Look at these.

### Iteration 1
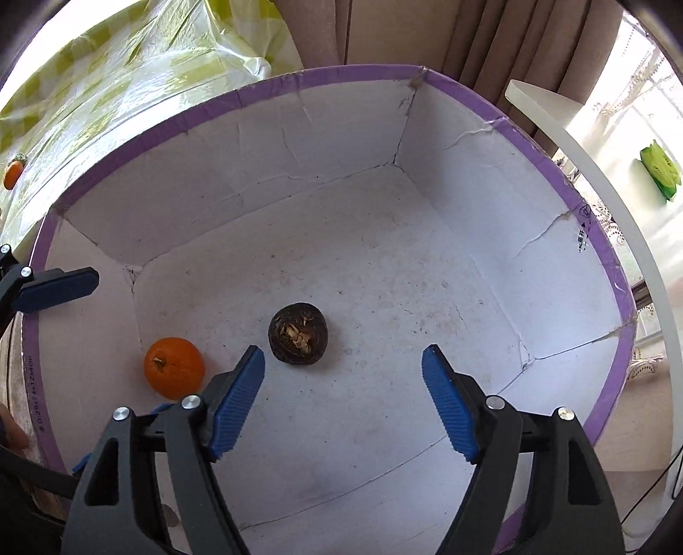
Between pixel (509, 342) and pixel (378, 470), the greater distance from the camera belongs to pixel (509, 342).
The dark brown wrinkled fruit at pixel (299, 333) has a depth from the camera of 160 mm.
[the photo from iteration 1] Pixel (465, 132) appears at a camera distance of 162 mm.

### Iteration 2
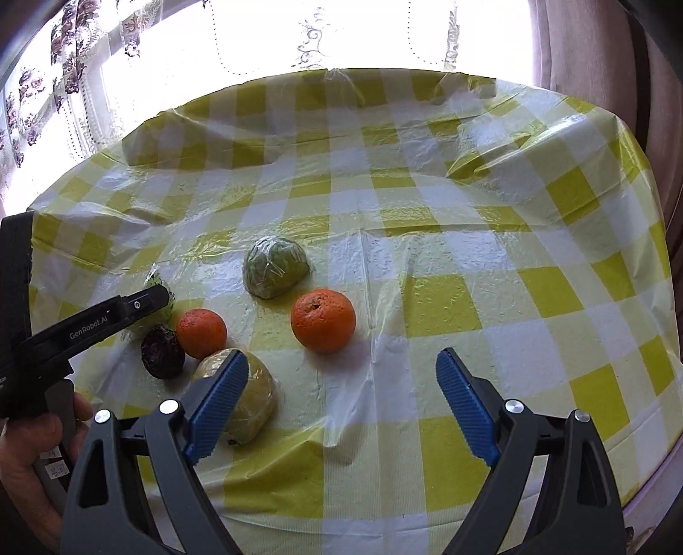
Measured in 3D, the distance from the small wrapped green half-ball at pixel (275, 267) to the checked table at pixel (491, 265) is 181 mm.
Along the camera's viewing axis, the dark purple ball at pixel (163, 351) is 151 mm out.
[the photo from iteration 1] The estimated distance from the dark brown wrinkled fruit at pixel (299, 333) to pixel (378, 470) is 112 mm.
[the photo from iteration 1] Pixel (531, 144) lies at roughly 124 mm from the camera.
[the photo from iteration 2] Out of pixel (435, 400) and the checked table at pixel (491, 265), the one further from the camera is the checked table at pixel (491, 265).
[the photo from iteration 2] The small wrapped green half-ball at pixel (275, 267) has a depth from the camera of 194 mm.
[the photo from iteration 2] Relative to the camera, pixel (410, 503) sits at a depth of 96 mm.
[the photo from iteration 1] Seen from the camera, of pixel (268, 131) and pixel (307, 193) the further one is pixel (307, 193).
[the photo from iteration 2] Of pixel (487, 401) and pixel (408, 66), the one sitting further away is pixel (408, 66).
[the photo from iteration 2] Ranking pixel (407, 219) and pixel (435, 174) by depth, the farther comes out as pixel (435, 174).
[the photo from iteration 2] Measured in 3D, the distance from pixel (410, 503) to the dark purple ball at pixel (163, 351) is 183 mm.
